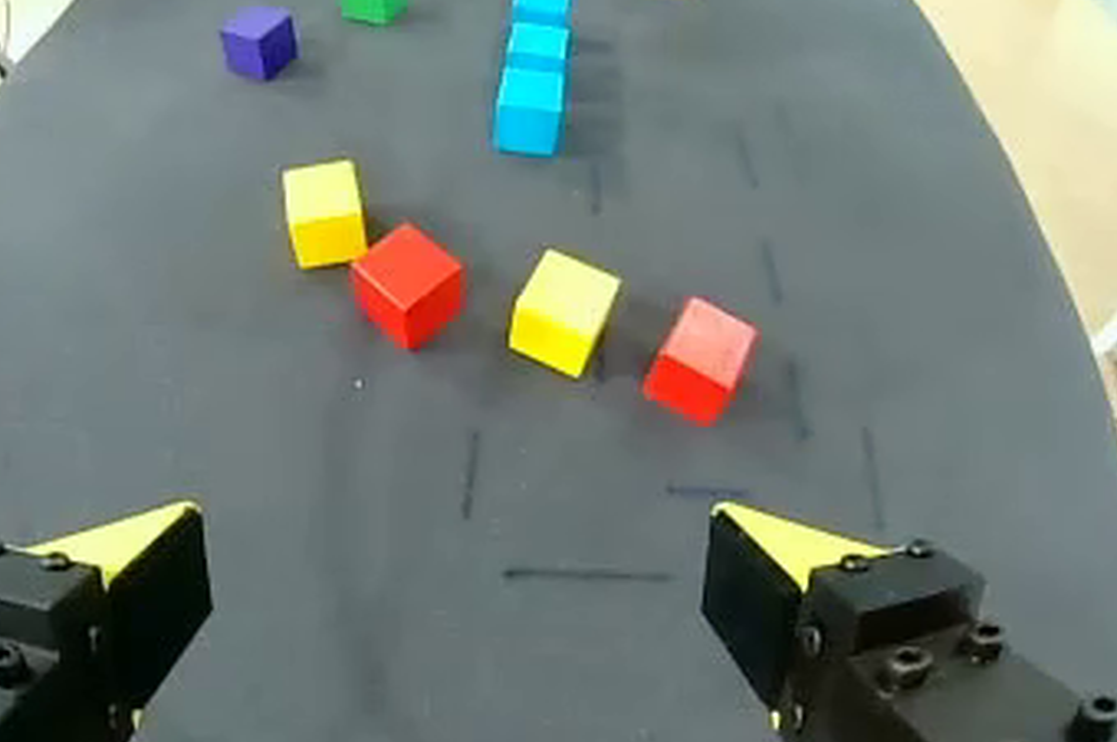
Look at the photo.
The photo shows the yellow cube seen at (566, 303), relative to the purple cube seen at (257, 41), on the right.
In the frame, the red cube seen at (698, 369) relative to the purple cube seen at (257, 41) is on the right.
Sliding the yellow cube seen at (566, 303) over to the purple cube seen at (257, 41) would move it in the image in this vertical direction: up.
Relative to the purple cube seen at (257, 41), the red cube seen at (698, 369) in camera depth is closer.
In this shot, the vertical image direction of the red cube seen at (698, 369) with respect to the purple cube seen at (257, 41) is down.
